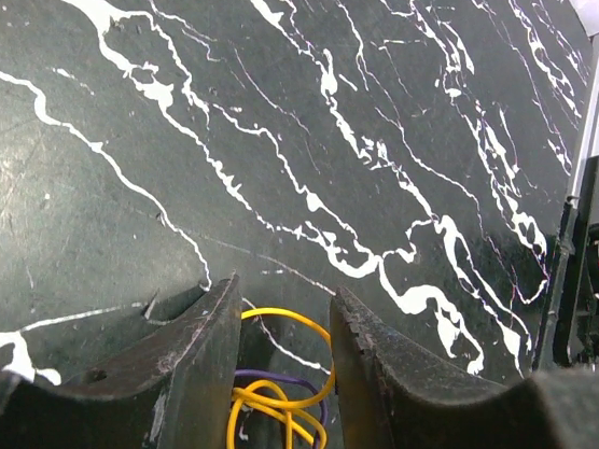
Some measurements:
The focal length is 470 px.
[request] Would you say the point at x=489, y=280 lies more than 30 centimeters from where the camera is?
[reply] no
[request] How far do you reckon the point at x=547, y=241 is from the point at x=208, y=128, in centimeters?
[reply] 25.4 centimeters
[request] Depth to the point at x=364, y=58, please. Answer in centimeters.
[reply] 22.3 centimeters
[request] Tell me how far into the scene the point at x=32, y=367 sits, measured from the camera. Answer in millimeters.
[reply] 112 millimeters
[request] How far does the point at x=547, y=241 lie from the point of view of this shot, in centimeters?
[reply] 31.4 centimeters
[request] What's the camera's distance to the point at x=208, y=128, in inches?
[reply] 6.3 inches
